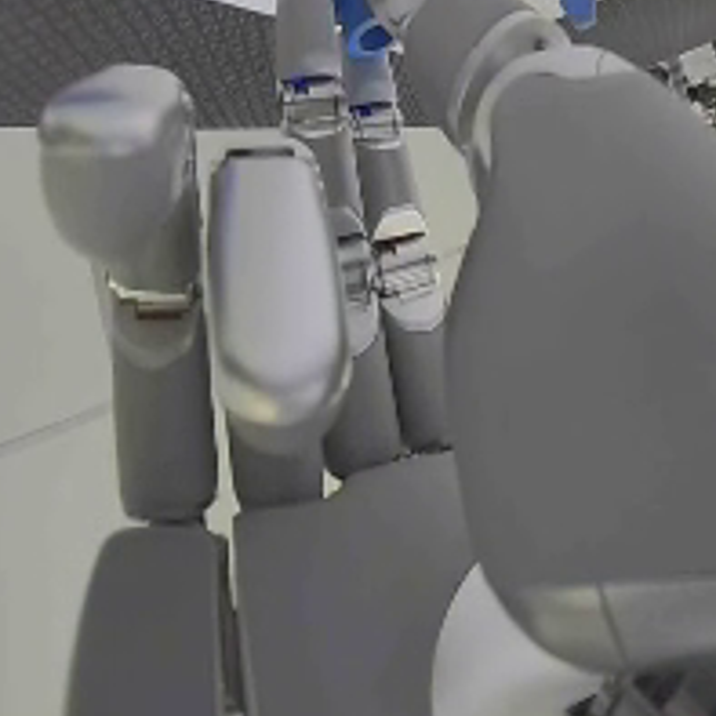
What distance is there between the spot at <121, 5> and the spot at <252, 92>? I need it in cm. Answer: Approx. 13.8 centimeters
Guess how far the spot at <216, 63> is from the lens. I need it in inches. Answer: Approx. 9.3 inches
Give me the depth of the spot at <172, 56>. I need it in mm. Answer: Approx. 214 millimeters
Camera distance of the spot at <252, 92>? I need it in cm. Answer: Approx. 29.3 centimeters
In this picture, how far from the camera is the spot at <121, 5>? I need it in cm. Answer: Approx. 16.1 centimeters
